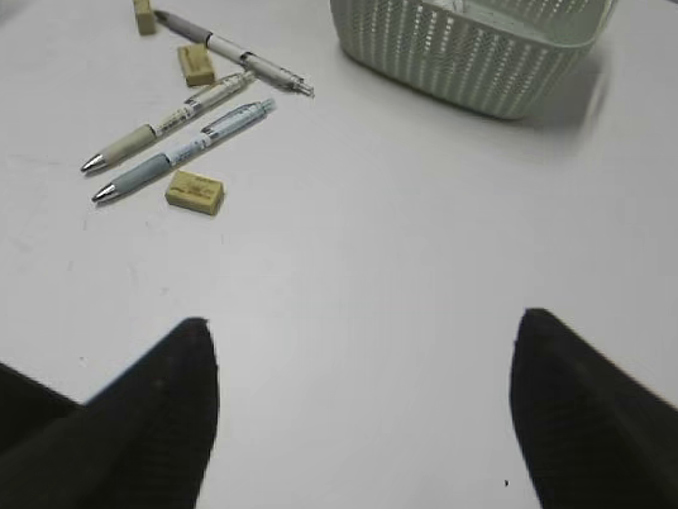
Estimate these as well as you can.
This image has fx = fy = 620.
The gripper is lined up with the basket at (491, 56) once it moves 0.092 metres to the right and 0.005 metres up.
Straight-line range from the fingertips to the white pen at (204, 100): 0.374 metres.
Along the camera's viewing axis, the basket is 0.432 metres out.
